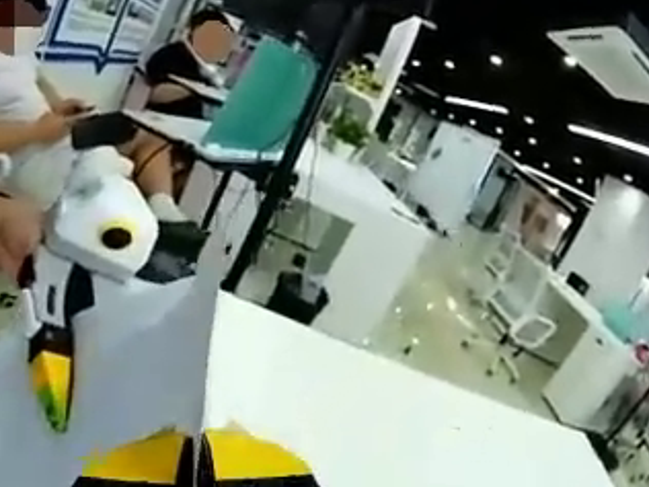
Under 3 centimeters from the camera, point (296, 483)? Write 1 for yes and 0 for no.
0
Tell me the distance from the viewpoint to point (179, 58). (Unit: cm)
191.4 centimeters
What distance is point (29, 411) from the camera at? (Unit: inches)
9.8 inches
